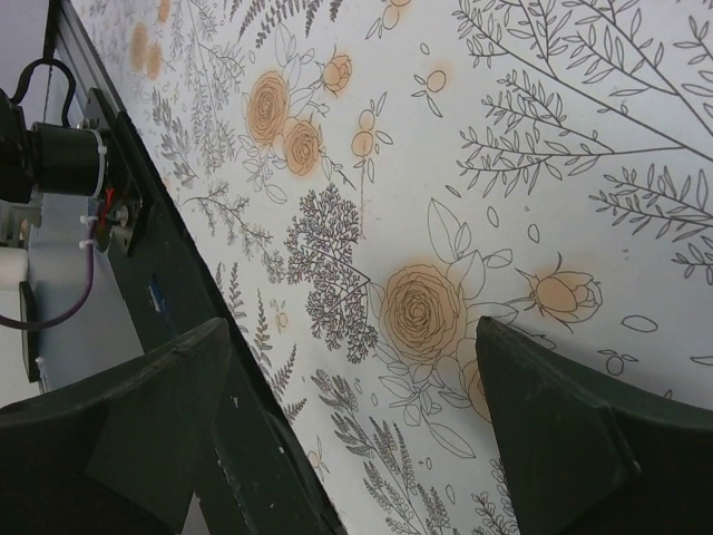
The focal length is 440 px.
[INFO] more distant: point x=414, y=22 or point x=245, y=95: point x=245, y=95
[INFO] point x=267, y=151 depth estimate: 9.5 inches
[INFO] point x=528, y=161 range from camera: 5.5 inches
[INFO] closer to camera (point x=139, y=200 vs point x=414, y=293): point x=414, y=293
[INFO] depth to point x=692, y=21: 4.4 inches
